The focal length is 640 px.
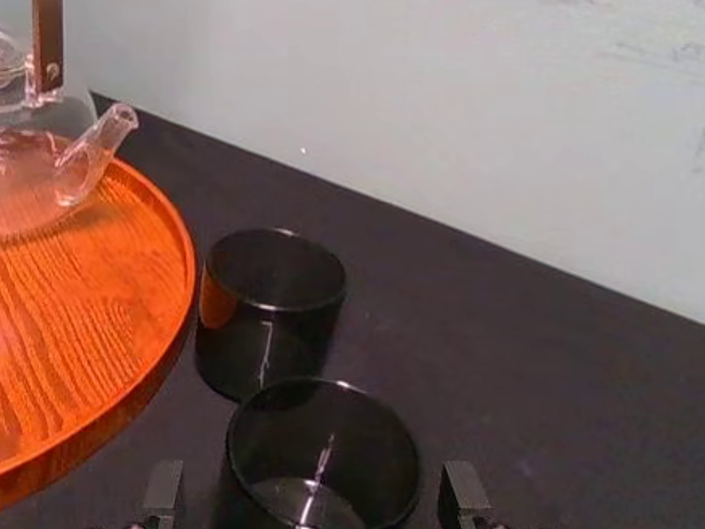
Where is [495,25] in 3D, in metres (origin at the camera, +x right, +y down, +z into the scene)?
(0.092, -0.156, 0.432)

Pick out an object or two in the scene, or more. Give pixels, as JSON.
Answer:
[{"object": "glass", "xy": [325, 450]}]

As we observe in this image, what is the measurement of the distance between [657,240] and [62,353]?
38.7cm

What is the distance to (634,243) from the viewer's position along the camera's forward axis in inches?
18.16

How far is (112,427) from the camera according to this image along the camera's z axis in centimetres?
25.7

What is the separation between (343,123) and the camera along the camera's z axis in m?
0.499

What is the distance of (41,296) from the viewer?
319 millimetres

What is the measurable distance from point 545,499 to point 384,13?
1.085 ft

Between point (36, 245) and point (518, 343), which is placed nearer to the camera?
point (36, 245)

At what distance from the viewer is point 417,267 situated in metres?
0.433

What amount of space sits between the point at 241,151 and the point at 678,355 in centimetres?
35.2

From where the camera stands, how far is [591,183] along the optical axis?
45.5 centimetres

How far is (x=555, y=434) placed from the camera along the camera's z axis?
0.326 metres

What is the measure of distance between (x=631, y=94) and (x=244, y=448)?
33.7 cm

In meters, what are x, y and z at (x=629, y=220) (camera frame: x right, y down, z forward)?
(0.189, -0.029, 0.456)

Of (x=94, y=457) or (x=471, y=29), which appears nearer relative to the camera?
(x=94, y=457)

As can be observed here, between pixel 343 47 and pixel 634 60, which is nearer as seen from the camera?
pixel 634 60

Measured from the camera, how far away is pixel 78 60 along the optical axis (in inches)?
22.33
